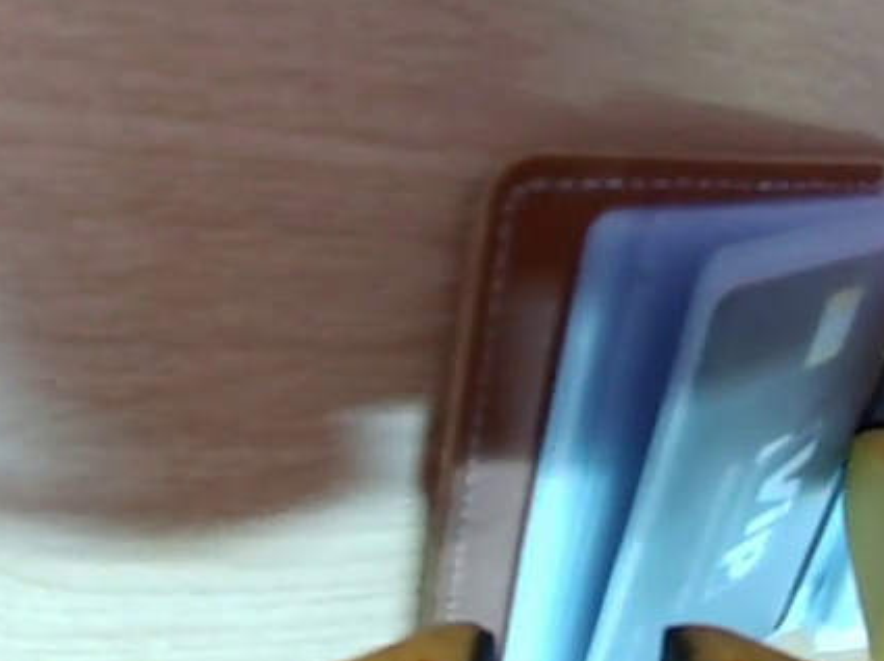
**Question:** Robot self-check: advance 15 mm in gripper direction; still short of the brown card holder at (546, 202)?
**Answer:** yes

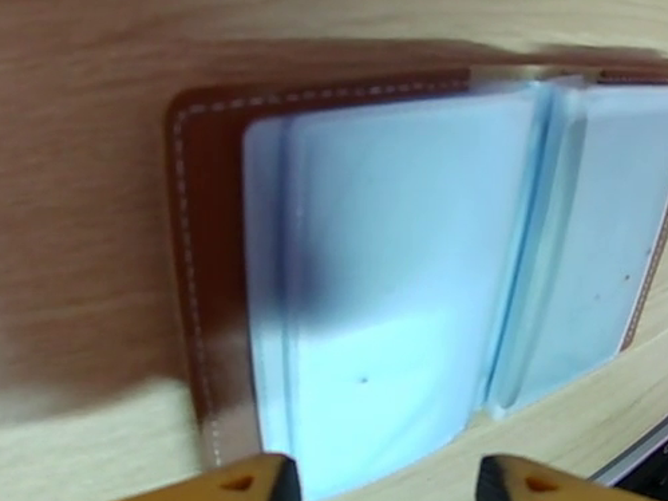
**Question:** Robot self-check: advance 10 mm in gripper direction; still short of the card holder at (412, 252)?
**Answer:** yes

